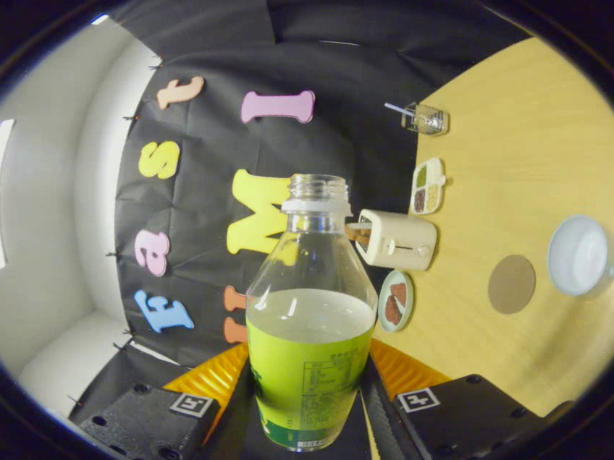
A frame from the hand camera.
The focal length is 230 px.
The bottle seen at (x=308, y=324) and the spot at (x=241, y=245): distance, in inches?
32.4in
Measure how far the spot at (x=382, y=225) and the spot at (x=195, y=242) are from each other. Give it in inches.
29.4in
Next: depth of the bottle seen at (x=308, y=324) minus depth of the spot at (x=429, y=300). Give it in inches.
-16.8in
